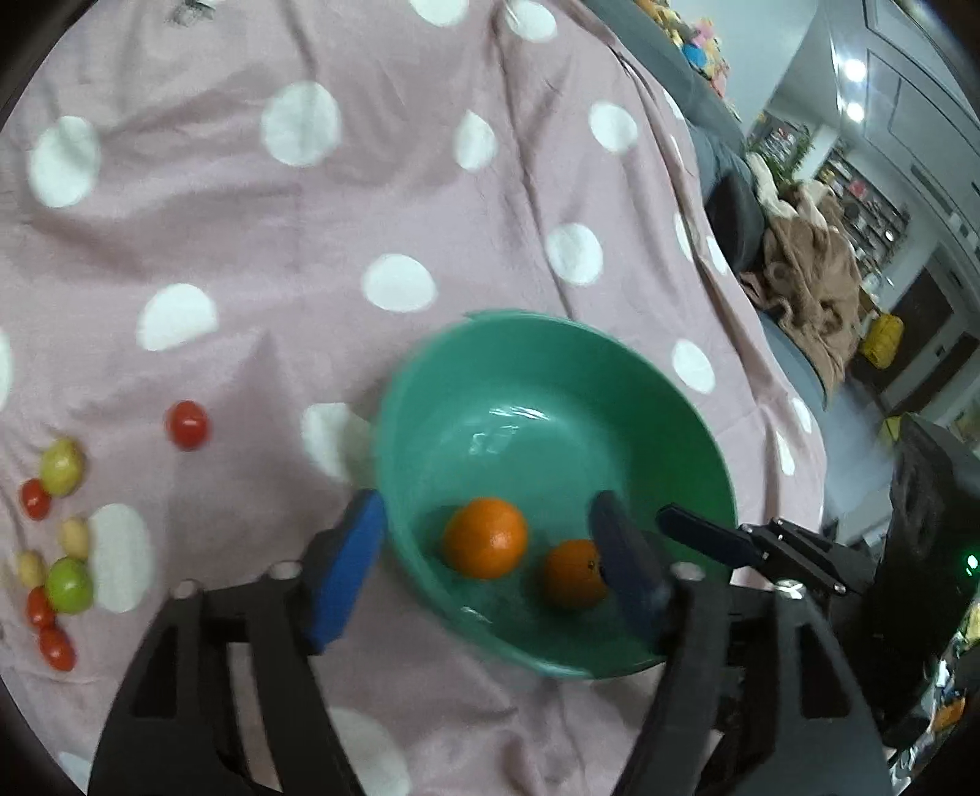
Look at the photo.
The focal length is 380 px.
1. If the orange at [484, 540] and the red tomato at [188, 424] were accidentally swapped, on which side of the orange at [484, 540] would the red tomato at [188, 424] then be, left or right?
Right
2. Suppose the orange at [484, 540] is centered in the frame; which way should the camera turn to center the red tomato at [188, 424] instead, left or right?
Left
